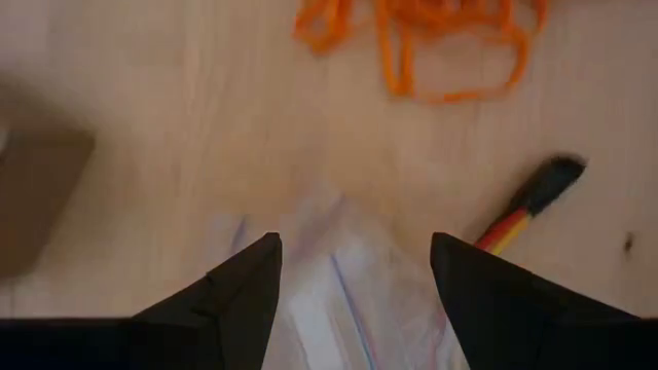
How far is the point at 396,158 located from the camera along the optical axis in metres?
0.191

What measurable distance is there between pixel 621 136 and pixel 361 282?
16.6 cm

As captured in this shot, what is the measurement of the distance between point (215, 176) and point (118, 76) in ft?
0.279

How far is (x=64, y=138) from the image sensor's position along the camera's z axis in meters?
0.185

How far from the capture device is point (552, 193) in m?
0.176

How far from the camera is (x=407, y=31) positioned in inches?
7.18

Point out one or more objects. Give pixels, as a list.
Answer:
- orange bands [442,46]
- clear plastic bag [350,299]

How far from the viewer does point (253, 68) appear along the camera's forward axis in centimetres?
19.4

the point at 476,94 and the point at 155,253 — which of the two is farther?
the point at 155,253

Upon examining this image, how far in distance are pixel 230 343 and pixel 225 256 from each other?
14.6 cm

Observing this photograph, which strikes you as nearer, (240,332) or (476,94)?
(240,332)

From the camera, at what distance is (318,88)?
0.630 ft

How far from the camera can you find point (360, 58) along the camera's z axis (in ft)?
0.620

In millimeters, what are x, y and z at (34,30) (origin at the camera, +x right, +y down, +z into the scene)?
(-182, -97, 203)

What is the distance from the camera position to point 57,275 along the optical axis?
0.696ft

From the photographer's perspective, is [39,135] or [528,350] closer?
[528,350]

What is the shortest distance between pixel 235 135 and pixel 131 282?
115mm

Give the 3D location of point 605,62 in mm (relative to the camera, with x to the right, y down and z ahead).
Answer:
(150, -69, 180)
